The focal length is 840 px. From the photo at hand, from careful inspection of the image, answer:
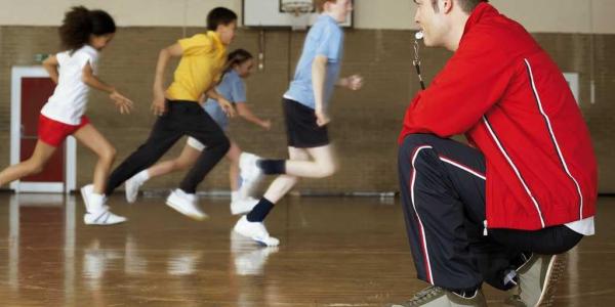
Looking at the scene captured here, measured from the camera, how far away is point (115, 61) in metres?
10.5

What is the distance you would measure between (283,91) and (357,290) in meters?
7.43

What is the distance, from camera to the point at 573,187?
7.56 ft

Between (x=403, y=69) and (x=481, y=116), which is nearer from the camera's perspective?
(x=481, y=116)

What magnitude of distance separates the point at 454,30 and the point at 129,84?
8408mm

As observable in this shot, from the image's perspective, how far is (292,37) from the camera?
10.5 m

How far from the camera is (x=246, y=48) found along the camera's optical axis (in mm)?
10414

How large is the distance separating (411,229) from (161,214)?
16.0 feet

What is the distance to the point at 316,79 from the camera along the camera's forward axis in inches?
181

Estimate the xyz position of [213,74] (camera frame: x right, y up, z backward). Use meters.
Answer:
(-0.68, 0.58, -6.12)

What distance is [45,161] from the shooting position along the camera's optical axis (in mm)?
5617

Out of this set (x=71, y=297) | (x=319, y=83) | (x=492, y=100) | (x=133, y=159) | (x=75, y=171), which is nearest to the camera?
(x=492, y=100)

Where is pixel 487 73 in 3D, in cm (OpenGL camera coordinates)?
(49, 22, -229)

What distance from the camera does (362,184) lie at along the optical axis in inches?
419

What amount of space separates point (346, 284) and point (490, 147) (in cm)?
115

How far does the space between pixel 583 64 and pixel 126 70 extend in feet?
19.0

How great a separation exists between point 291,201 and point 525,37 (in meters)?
7.13

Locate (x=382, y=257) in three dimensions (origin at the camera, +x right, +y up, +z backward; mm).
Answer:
(381, -526, -4258)

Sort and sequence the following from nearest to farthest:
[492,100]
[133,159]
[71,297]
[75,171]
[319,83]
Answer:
[492,100] → [71,297] → [319,83] → [133,159] → [75,171]

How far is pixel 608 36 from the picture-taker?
10773 millimetres

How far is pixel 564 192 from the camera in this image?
2.30 m

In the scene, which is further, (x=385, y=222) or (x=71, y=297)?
(x=385, y=222)

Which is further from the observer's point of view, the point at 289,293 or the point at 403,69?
the point at 403,69
